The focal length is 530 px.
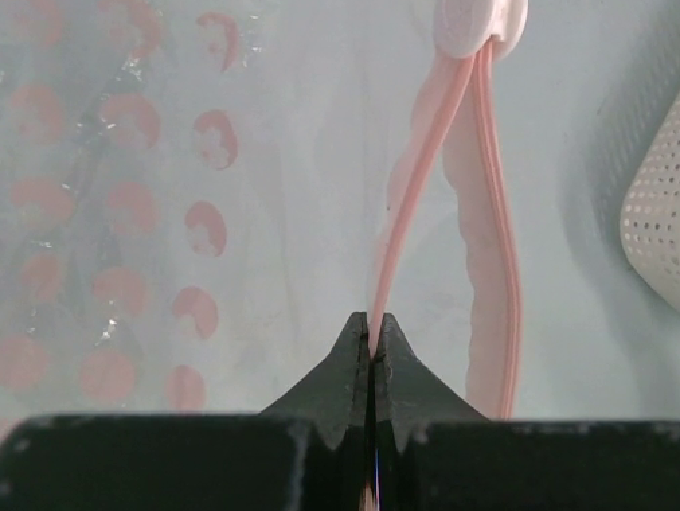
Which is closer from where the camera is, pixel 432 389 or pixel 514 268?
pixel 432 389

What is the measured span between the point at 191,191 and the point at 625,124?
341 millimetres

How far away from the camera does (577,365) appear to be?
0.419 m

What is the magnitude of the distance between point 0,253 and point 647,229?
0.416 metres

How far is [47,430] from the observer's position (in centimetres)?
3.5

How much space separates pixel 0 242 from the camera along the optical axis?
0.284 m

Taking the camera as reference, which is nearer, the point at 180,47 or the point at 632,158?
the point at 180,47

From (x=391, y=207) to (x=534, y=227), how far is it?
120 millimetres

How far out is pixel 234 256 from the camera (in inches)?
12.68

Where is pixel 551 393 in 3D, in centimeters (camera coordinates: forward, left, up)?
(41.2, -17.0, -11.0)

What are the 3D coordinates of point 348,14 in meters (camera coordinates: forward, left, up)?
(0.332, -0.005, 0.153)

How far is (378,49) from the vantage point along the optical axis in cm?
34.0

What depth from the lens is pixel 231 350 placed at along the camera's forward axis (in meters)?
0.328

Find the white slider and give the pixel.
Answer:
(477, 8)

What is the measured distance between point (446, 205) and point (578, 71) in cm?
15.1

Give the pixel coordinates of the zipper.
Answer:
[410,183]

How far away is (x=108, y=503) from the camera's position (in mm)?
32

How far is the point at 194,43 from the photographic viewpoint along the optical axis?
11.98 inches
